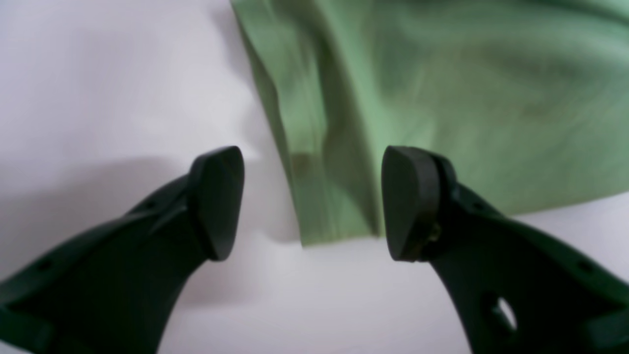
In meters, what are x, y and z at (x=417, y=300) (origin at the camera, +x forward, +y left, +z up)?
(0.153, -0.056, -0.069)

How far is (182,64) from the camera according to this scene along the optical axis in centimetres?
16.0

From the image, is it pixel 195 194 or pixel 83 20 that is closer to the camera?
pixel 195 194

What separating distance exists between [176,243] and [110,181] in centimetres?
13.3

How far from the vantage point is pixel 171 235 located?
7.3 centimetres

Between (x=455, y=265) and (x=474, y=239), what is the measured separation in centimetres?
1.2

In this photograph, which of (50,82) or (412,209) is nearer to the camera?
(412,209)

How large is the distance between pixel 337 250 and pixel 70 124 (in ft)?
0.609

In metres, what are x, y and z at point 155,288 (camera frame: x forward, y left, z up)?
(0.069, 0.043, -0.028)

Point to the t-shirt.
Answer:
[442, 99]

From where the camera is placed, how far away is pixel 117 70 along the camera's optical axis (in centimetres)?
16.2

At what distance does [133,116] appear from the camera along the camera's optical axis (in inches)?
6.47

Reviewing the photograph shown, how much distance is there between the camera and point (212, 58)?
16.1 cm

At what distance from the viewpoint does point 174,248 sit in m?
0.075

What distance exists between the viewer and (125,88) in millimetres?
163

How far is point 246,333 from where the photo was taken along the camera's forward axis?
0.169 m

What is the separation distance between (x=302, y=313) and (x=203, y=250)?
99 mm

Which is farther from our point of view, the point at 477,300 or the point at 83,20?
the point at 83,20
